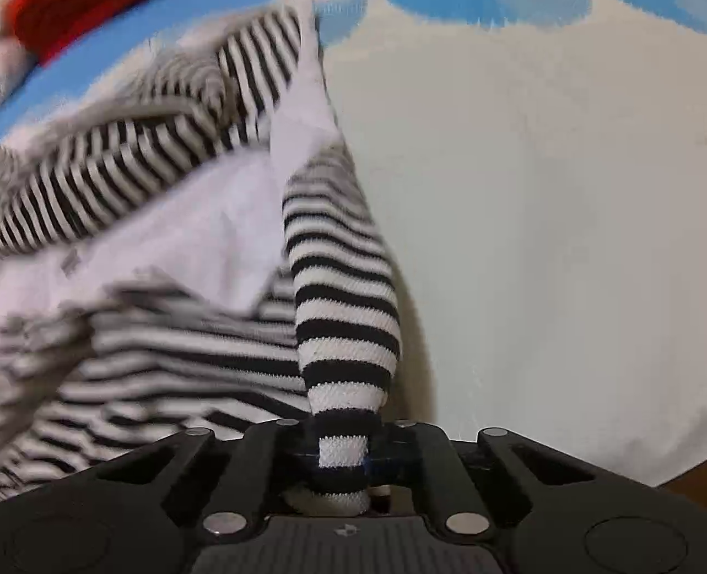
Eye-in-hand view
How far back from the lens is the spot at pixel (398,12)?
15.0 in
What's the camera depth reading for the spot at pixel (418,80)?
12.2 in
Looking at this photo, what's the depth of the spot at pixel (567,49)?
11.9 in
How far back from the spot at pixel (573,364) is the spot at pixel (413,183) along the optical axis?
2.8 in
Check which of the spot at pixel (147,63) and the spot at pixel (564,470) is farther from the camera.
the spot at pixel (147,63)
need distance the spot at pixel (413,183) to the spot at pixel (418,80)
4.7 in
